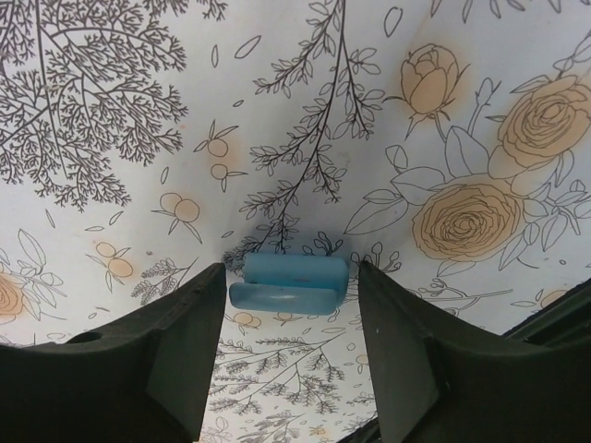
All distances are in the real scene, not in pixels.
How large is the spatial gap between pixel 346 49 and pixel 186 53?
4.4cm

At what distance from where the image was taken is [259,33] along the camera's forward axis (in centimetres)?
9.7

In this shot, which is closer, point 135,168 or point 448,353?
point 448,353

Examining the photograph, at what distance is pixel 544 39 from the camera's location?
0.311ft

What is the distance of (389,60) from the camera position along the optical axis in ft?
0.327

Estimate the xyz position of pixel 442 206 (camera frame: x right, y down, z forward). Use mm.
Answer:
(52, -7, 129)

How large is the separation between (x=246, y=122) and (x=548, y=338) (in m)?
0.171

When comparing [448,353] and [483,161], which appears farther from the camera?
[483,161]

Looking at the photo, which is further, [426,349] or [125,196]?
[125,196]

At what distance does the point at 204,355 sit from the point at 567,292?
0.497 feet

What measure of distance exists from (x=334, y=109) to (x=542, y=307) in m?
0.133

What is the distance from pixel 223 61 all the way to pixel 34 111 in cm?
6.4

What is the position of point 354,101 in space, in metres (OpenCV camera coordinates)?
(0.017, -0.037, 0.107)

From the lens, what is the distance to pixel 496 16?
0.092 meters

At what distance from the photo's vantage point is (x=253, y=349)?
19.1 cm

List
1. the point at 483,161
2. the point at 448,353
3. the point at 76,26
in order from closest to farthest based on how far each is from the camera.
the point at 448,353
the point at 76,26
the point at 483,161

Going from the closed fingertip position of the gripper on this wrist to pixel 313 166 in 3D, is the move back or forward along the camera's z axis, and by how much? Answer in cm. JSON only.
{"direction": "back", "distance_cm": 2.8}

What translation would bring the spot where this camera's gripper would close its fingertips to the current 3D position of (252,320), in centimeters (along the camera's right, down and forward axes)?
(-2.0, 2.7, 2.6)

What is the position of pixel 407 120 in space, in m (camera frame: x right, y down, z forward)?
(0.034, -0.032, 0.110)

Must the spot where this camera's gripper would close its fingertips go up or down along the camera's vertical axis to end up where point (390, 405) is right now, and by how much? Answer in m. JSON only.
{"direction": "down", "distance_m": 0.030}

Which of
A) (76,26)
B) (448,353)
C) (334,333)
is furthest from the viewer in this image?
(334,333)

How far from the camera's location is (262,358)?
0.641ft

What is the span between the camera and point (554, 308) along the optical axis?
161mm

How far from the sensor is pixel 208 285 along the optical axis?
0.385 ft

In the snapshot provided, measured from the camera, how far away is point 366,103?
0.108 m

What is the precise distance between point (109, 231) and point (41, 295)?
63 millimetres

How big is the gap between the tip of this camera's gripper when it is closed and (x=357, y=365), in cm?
8.2
